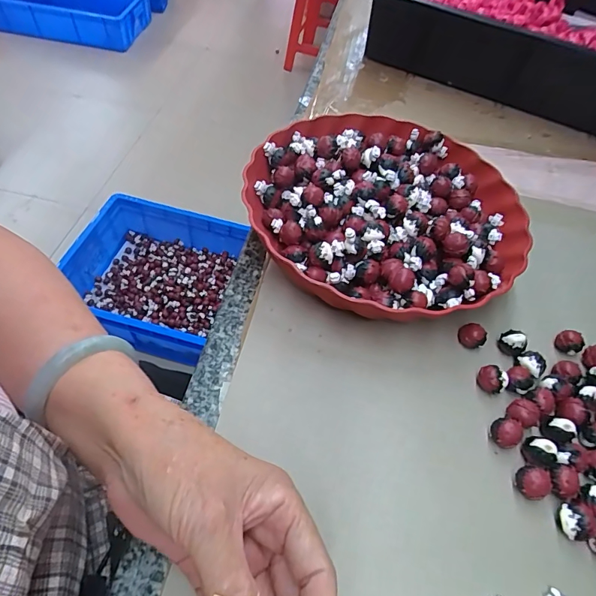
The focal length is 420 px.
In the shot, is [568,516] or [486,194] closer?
[568,516]

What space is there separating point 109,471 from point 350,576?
0.486ft

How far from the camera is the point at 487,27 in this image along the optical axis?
54.5 cm

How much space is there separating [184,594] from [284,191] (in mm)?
309

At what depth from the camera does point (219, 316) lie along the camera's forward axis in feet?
1.122

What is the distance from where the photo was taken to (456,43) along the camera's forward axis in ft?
1.922

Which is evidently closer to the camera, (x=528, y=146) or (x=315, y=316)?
(x=315, y=316)

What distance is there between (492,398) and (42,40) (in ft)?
8.778

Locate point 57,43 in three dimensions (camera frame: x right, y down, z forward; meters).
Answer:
(-1.202, -1.274, 2.096)

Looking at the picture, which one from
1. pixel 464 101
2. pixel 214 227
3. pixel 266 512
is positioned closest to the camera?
pixel 266 512

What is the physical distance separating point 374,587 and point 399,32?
0.704 m

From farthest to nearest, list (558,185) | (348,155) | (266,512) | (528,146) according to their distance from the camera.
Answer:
(528,146) → (558,185) → (348,155) → (266,512)

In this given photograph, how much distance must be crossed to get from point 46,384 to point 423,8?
0.637 m

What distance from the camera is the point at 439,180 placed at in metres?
0.394

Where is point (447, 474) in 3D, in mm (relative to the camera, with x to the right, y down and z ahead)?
(99, 116, 277)

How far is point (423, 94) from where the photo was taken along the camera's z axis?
0.596 m

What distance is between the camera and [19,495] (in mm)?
169

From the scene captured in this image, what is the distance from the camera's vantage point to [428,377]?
319 mm

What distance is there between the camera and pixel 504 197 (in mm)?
401

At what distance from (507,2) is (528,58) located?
26.9 centimetres

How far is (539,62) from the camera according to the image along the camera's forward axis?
0.523 meters

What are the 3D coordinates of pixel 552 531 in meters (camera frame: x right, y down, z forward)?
(0.159, 0.146, 0.262)
